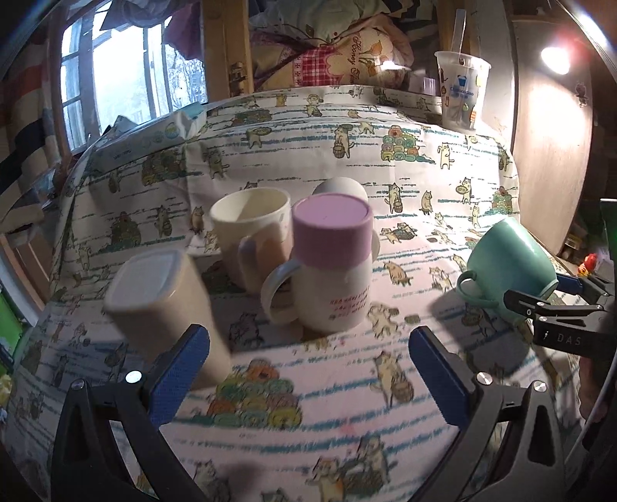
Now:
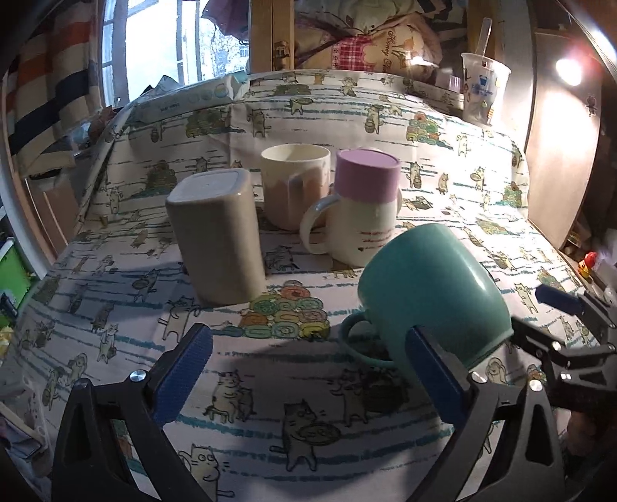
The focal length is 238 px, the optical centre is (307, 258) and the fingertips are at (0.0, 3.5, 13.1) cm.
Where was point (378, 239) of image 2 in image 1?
[351, 305]
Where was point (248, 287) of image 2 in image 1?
[210, 375]
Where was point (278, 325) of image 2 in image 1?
[246, 413]
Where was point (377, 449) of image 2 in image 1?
out of view
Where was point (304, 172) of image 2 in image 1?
[257, 232]
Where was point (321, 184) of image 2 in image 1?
[281, 240]
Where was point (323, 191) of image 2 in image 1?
[285, 247]
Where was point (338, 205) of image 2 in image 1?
[300, 272]
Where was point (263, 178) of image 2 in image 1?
[217, 237]
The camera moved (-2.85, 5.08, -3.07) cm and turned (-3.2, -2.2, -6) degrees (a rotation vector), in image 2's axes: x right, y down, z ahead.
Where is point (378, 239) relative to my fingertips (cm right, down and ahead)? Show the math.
In image 1: (351, 305)
Lens distortion: small
Without the rotation = (351, 305) rotated by (3.2, 2.2, 6) degrees = (356, 296)
Disparity in y = 296 - 239 = 57 px
Pixels from centre = 296 - 258 = 38 px
Depth = (focal length × move down - pixels from centre × move ahead) / disparity = (238 × 5.08 - 38 × (-3.07)) / 57 = (1209.04 - (-116.66)) / 57 = 1325.7 / 57 = 23.3 cm
Right of the camera ≈ 7.2 cm
Down from the camera ≈ -1.9 cm
Offset = (right, down, depth) - fingertips = (7.2, -1.9, 23.3) - (0.0, 3.5, 13.1) = (7.2, -5.4, 10.2) cm
Between the fingers? no
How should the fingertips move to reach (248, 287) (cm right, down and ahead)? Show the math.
In image 1: (210, 375)
Lens distortion: too large to triangulate
Depth by eye ≈ 20.0 cm
Right of the camera ≈ -5.1 cm
Down from the camera ≈ 2.6 cm
Offset = (right, down, depth) - fingertips = (-5.1, 2.6, 20.0) - (0.0, 3.5, 13.1) = (-5.1, -0.9, 6.9) cm
Between the fingers? no
